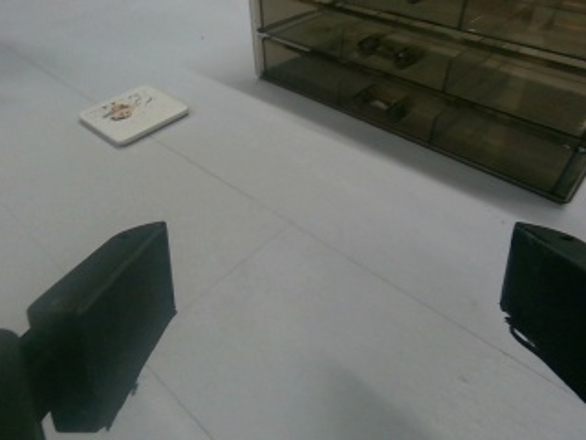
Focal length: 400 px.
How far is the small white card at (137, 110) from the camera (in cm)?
28.5
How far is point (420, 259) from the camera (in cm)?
18.8
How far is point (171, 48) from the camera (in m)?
0.368
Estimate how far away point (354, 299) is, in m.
0.173
